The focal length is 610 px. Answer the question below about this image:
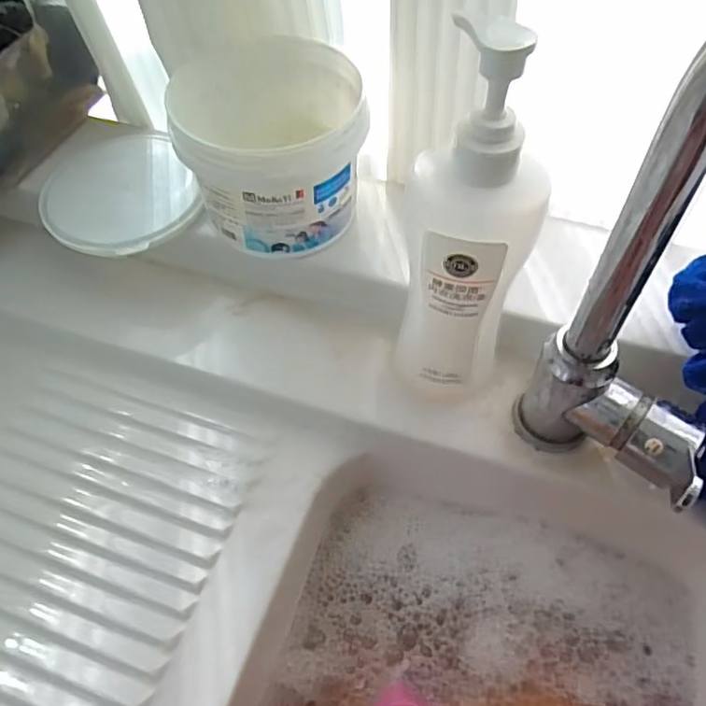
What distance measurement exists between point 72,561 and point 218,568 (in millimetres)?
84

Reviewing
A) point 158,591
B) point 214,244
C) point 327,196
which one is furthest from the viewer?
point 214,244

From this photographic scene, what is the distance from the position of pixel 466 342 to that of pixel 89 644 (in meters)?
0.268

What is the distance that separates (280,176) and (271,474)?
18.8cm

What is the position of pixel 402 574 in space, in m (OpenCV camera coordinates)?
(0.033, 0.144, 0.399)

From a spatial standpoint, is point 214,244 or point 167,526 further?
point 214,244

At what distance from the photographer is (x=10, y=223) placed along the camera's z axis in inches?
18.64

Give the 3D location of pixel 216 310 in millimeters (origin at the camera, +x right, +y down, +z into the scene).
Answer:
(-99, -31, 446)

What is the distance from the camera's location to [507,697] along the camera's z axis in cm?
35.1

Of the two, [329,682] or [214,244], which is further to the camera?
[214,244]

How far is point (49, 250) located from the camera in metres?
0.480

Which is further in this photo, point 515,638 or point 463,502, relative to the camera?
point 463,502

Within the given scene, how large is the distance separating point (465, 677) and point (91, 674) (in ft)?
0.683

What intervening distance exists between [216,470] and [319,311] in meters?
0.137

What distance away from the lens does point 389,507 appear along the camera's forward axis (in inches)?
16.75

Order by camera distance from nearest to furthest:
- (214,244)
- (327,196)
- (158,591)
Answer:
(158,591) → (327,196) → (214,244)

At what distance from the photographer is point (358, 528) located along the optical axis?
42.0cm

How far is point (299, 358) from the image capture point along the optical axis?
1.411 feet

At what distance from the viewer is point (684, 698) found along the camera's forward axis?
35.0 cm

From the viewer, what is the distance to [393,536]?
41.3 centimetres

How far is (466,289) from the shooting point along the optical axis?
1.020 feet

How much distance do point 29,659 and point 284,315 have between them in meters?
0.259

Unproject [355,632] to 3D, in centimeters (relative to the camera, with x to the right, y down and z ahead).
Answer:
(0.1, 17.7, 38.8)
